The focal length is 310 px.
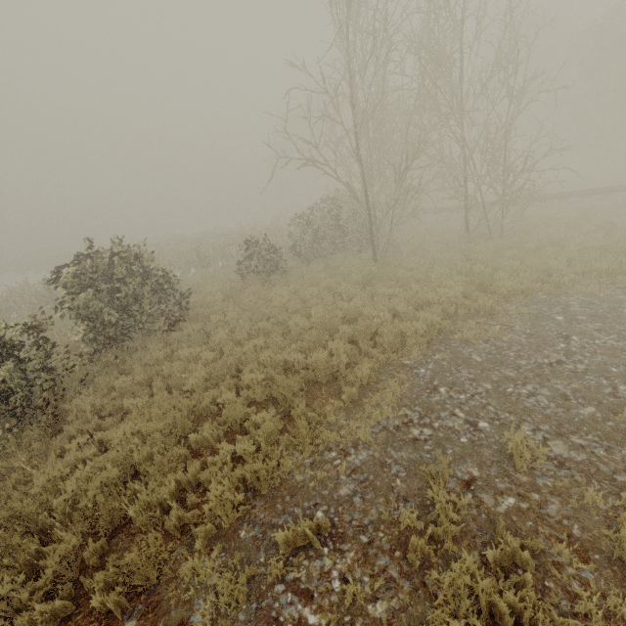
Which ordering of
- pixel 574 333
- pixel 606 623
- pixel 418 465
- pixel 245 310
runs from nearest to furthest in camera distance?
pixel 606 623, pixel 418 465, pixel 574 333, pixel 245 310

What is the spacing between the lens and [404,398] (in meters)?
6.15

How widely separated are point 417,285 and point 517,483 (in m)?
7.13

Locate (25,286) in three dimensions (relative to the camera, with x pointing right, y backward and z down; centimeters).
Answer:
(-1682, -1834, -158)

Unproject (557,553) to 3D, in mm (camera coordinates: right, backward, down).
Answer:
(2682, -3439, 2639)

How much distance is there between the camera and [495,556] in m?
3.37

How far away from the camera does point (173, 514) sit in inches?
171

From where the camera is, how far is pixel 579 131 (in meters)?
33.1

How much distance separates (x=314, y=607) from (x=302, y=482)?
1556 millimetres

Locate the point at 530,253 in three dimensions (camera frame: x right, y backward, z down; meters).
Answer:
(7.82, -11.25, -2.13)

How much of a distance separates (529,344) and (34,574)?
9527 millimetres

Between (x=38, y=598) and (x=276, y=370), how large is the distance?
4.87m

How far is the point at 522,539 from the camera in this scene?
3.62 meters

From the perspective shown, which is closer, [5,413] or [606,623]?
[606,623]

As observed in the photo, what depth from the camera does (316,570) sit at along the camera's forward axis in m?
3.69

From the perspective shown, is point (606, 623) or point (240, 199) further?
point (240, 199)

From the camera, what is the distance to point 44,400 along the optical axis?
21.8 feet

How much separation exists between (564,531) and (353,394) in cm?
353

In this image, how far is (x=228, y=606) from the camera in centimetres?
351

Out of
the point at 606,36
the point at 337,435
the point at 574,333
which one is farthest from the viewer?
the point at 606,36

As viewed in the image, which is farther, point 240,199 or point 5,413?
point 240,199

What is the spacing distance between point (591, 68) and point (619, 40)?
1857 mm

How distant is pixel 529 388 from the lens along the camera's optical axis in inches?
229
